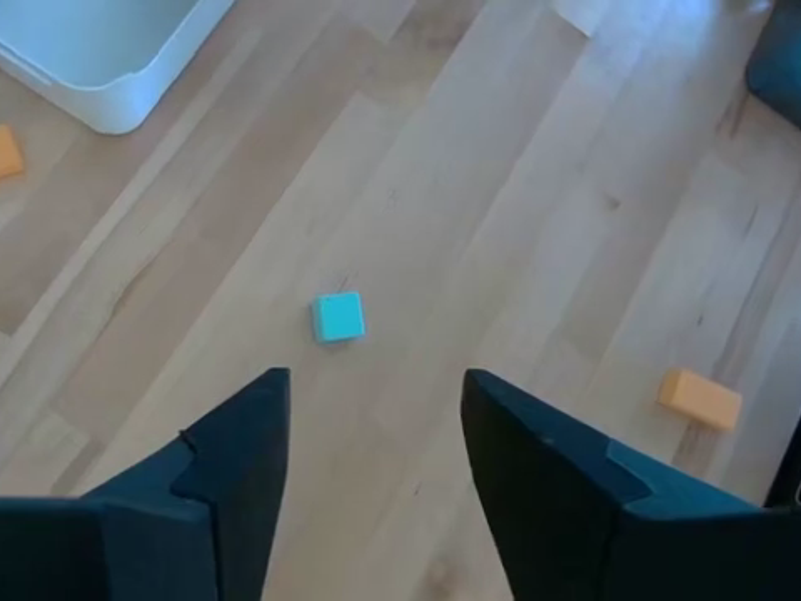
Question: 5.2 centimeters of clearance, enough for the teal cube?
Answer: Yes.

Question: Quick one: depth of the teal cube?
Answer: 37.6 centimeters.

